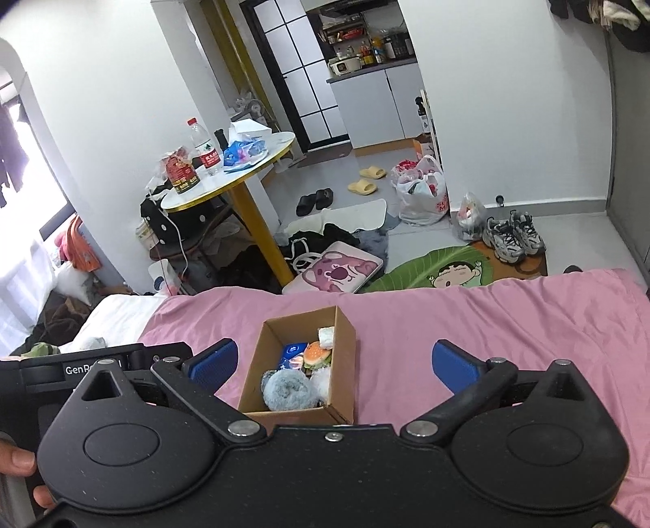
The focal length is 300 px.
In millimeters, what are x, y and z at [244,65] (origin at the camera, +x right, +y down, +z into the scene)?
(-888, -2005, 2410)

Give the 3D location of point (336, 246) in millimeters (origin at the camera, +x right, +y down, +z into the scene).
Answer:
(11, -101, 1389)

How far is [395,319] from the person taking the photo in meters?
0.534

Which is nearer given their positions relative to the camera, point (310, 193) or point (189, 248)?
point (189, 248)

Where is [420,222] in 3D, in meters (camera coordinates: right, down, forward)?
(0.424, -0.226, 1.435)

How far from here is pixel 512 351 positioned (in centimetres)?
39.6

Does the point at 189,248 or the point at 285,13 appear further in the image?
the point at 285,13

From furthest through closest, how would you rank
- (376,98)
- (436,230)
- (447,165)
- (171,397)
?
(376,98), (436,230), (447,165), (171,397)

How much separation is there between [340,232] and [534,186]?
97.8cm

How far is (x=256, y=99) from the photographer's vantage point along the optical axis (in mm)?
2551

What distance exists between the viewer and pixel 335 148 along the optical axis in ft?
9.283

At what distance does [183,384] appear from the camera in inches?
2.84

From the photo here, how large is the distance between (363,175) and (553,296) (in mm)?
1781

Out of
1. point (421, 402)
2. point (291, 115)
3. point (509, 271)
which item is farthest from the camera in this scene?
point (291, 115)

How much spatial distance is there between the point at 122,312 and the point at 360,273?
3.145 feet

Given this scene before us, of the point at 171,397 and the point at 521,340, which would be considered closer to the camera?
the point at 171,397

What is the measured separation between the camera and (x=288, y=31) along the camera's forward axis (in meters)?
2.175

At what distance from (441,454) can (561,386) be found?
0.056 metres

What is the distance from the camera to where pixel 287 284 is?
129.2 centimetres

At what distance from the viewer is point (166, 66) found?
1.103m

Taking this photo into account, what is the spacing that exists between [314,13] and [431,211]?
1.954 metres

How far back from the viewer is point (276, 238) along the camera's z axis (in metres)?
1.698

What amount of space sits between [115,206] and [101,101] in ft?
1.890
